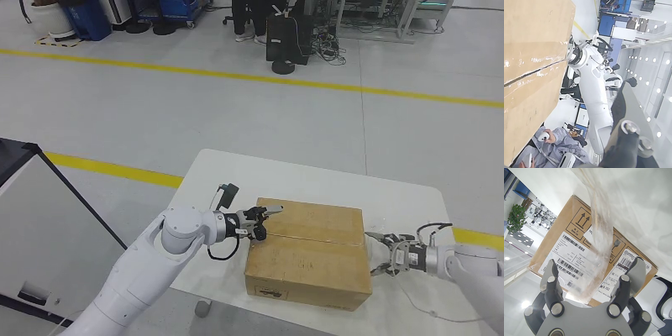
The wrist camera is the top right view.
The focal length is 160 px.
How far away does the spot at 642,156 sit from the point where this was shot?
Around 8.0 cm
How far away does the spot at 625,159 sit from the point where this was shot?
Around 7.0 cm
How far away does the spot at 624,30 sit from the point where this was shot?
Around 817.4 cm
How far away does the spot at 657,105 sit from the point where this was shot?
Around 816.4 cm
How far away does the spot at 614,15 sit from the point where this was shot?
Around 800.0 cm
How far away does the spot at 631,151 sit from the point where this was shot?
Around 7.4 cm
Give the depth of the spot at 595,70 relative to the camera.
Around 54.4 cm
